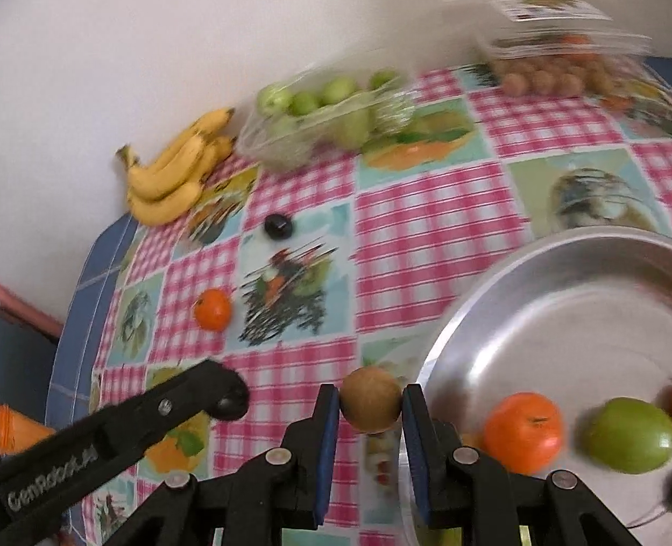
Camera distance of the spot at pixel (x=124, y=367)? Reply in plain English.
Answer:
The spot at pixel (x=124, y=367) sits about 33.3 centimeters away.
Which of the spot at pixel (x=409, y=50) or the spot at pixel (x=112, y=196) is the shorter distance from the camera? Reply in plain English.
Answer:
the spot at pixel (x=409, y=50)
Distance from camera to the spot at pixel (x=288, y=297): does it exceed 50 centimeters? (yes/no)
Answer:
No.
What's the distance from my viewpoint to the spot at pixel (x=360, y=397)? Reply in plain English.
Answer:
11.8 centimeters, roughly.
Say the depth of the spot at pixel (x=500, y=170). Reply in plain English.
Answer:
22.5 centimeters from the camera.
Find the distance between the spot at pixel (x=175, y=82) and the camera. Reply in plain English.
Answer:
Looks like 37.8 centimeters.
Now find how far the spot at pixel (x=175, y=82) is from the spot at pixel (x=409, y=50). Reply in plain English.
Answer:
They're about 32.0 centimeters apart.
